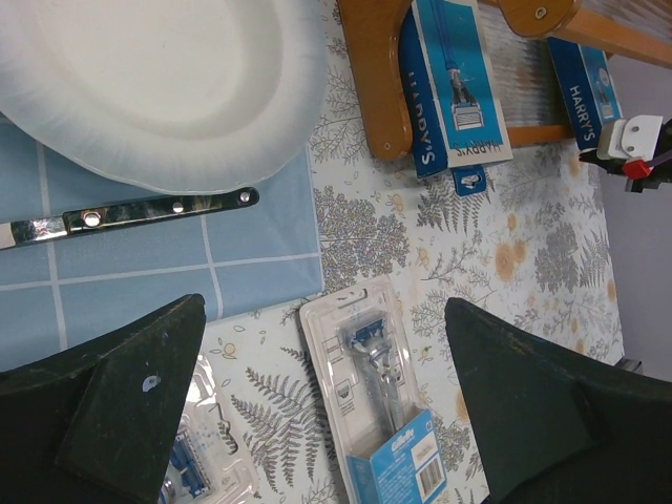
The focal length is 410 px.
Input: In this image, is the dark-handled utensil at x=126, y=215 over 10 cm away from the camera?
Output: yep
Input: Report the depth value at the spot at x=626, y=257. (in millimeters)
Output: 741 mm
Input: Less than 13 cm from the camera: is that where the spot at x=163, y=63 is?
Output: nope
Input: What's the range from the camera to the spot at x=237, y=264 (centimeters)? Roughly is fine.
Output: 27 cm
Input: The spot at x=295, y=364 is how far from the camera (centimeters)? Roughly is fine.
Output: 30 cm
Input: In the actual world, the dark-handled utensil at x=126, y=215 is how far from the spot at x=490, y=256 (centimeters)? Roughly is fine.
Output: 39 cm
